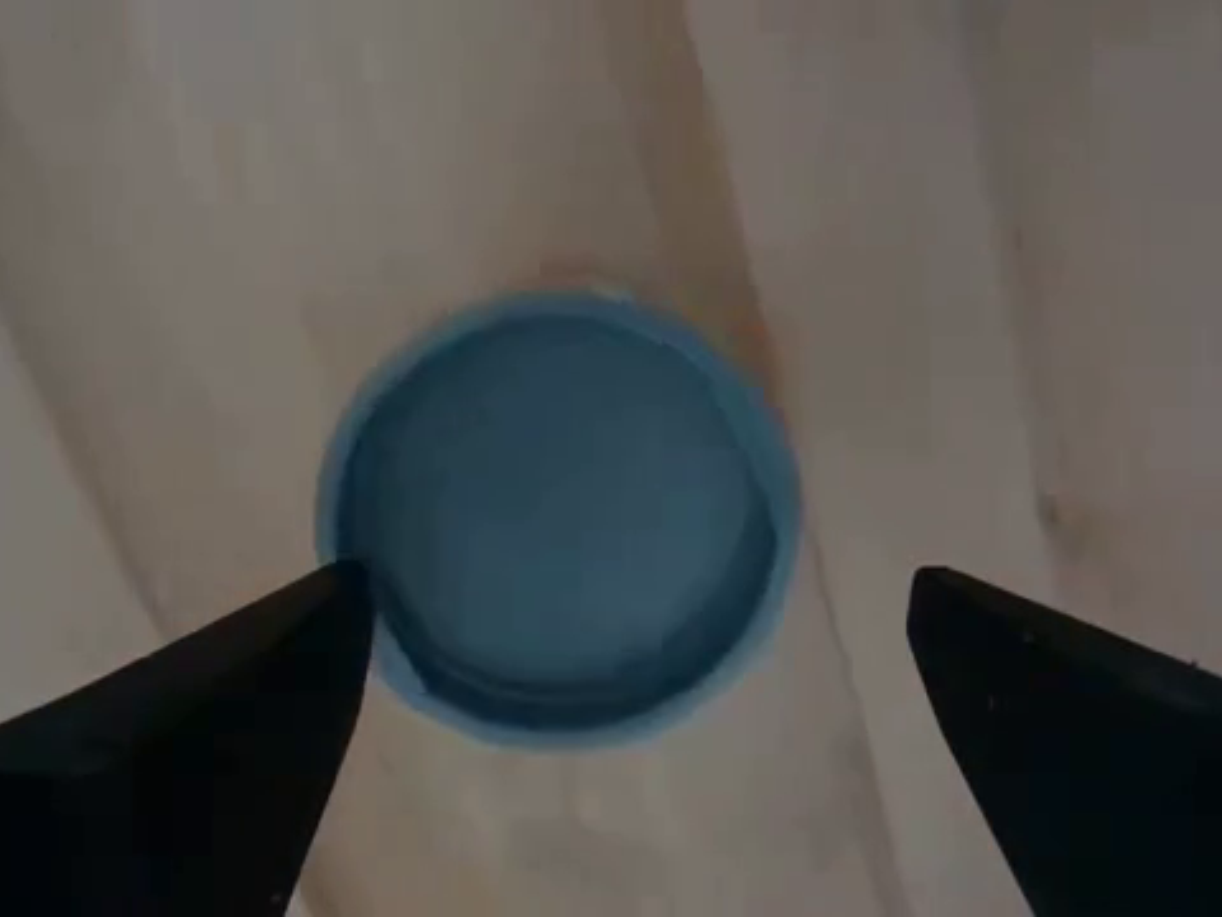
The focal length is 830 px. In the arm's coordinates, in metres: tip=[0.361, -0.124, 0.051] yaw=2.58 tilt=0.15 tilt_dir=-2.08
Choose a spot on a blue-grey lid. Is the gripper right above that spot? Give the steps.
Blue-grey lid: at (538, 589)
Spot straight below the gripper: (639, 497)
Gap right in the picture: about -0.019 m
Gap up in the picture: about -0.012 m
Picture right, in the arm's axes = (cos(yaw), sin(yaw)) = (cos(2.58), sin(2.58)) = (-0.846, 0.533)
Picture up, in the arm's axes = (-sin(yaw), cos(yaw)) = (-0.533, -0.846)
Move = gap right * picture right + gap up * picture up = -0.019 * (-0.846, 0.533) + (-0.012) * (-0.533, -0.846) = (0.022, 0.000) m
New position = tip + move = (0.361, -0.124) + (0.022, 0.000) = (0.383, -0.124) m
Length of the move = sqrt(0.022^2 + 0.000^2) = 0.022 m
Lined up (within 0.02 m)? 0.022 >= 0.02, so no
